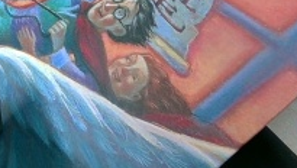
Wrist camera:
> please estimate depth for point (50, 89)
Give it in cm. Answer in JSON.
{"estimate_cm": 8.4}
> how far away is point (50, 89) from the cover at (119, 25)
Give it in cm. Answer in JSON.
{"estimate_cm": 2.6}
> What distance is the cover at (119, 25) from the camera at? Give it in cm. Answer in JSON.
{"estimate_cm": 8.7}
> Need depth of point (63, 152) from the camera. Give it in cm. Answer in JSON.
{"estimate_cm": 7.8}
